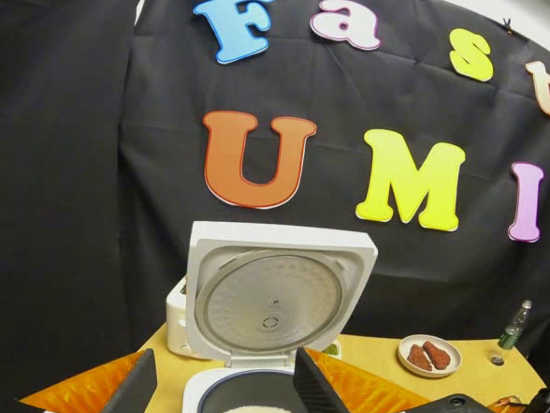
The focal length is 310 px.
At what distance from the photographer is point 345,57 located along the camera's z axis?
78.0 centimetres

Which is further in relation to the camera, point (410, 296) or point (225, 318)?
point (410, 296)

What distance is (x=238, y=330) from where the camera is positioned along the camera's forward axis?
1.217 ft

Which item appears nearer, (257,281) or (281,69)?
(257,281)

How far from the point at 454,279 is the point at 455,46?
2.829 feet

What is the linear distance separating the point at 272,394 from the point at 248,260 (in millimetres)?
273

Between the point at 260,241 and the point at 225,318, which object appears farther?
the point at 225,318

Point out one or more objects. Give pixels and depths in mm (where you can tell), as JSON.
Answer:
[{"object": "orange ribbed mat", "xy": [359, 390], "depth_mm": 94}, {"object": "green-labelled clear bottle", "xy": [514, 327]}]

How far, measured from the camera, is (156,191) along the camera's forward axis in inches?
32.08

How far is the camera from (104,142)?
71.9 centimetres

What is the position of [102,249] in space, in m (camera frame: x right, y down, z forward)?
(-0.495, 0.136, 0.749)

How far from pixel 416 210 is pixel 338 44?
1.990 ft

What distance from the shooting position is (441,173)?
794mm

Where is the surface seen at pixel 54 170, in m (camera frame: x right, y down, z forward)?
(-0.537, -0.112, 0.588)

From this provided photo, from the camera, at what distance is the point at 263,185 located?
842mm

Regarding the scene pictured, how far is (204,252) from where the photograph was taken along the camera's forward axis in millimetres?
305

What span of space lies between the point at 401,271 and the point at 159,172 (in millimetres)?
789

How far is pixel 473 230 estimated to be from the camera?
0.787 m
